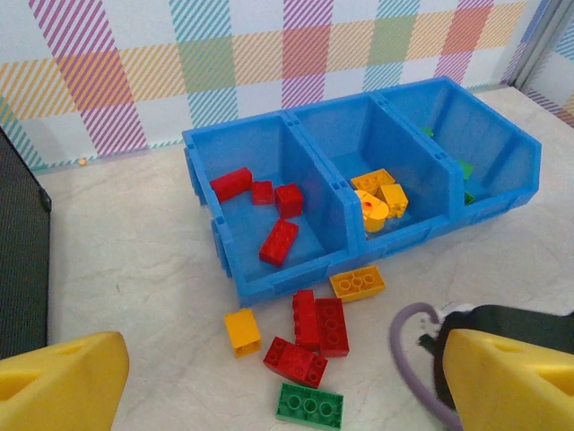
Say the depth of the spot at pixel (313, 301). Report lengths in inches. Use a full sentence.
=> The camera is separated from the spot at pixel (313, 301) by 16 in.
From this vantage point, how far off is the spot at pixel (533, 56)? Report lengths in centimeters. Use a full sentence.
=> The range from the camera to the spot at pixel (533, 56) is 79 cm.
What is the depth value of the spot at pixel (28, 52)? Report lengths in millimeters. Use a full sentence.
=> The distance between the lens and the spot at pixel (28, 52) is 486 mm.
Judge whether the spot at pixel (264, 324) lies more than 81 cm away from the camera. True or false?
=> False
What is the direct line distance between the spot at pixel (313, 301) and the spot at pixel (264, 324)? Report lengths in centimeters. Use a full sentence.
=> The real-world distance between the spot at pixel (313, 301) and the spot at pixel (264, 324) is approximately 7 cm.
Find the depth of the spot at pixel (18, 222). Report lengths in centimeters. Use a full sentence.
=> The range from the camera to the spot at pixel (18, 222) is 40 cm.
